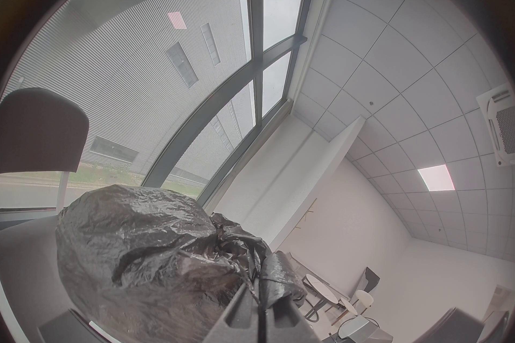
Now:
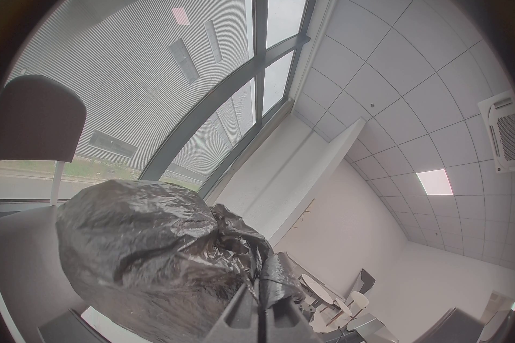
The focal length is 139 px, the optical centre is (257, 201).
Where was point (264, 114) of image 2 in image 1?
[264, 115]
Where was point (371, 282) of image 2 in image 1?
[376, 280]
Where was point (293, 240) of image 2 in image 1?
[296, 240]
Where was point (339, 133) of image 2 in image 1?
[340, 132]
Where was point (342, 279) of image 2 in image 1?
[346, 278]
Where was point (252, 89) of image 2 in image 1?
[251, 91]
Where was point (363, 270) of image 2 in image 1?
[367, 269]
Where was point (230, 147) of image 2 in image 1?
[230, 149]
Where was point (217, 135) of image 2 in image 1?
[218, 137]
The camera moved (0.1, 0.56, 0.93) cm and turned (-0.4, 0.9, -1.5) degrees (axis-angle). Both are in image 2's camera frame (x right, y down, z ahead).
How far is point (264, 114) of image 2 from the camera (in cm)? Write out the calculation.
Same point in image 1: (264, 115)
Lens distortion: too large to triangulate
Depth by eye ~ 247.4 cm
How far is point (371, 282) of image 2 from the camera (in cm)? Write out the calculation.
Same point in image 1: (376, 280)
Lens distortion: too large to triangulate
Depth by eye ~ 261.0 cm
